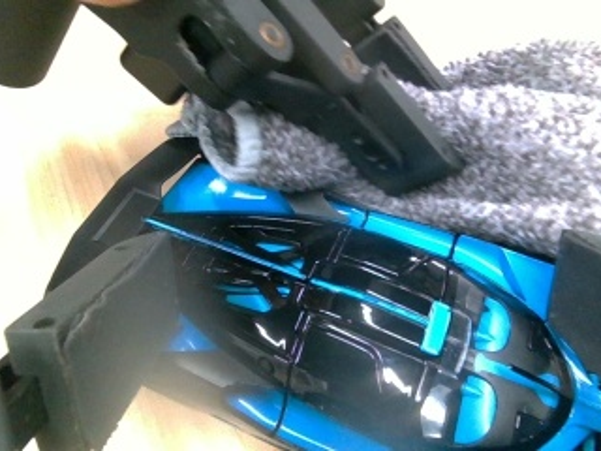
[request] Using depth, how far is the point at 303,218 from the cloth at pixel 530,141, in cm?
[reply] 6.2cm
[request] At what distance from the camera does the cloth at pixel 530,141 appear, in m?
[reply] 0.100m
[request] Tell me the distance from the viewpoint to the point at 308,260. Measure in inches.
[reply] 3.8in
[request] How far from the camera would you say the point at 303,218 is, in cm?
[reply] 10.7cm
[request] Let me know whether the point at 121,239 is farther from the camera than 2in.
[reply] yes
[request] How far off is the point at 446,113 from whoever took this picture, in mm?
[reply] 107mm
